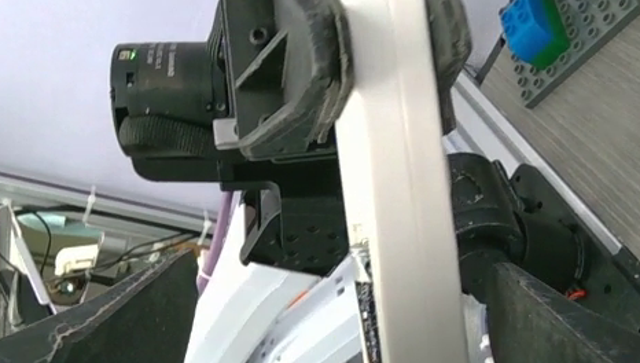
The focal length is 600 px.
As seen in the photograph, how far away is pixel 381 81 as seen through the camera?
13.2 cm

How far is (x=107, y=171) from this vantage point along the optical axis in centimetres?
67.6

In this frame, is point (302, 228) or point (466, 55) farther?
point (302, 228)

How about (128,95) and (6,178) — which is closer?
(128,95)

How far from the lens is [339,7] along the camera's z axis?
5.16 inches

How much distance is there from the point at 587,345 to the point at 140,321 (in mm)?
78

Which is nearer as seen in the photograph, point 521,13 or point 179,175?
point 179,175

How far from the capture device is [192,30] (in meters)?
0.61

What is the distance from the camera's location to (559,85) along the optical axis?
1.659 ft

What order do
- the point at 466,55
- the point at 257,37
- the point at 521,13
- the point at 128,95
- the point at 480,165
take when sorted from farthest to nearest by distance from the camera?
the point at 521,13 → the point at 480,165 → the point at 128,95 → the point at 257,37 → the point at 466,55

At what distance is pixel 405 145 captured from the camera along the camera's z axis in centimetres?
13.2

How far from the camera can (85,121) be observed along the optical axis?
641mm

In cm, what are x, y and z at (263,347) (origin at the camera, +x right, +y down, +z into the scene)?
(-4.5, 13.2, 47.1)

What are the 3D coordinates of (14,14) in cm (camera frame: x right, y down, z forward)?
(-28.3, -15.5, 57.0)

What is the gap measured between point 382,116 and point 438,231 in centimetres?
2.9

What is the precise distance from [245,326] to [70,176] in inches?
14.17

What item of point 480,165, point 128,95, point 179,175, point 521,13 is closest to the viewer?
point 128,95

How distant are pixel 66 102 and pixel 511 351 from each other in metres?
0.60

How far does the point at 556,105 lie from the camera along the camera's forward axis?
19.86 inches

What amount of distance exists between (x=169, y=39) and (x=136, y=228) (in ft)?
0.75

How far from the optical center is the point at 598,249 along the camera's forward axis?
1.359ft

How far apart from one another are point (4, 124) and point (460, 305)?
61.6 cm

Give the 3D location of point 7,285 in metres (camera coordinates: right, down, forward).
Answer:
(-0.332, 0.111, 0.644)
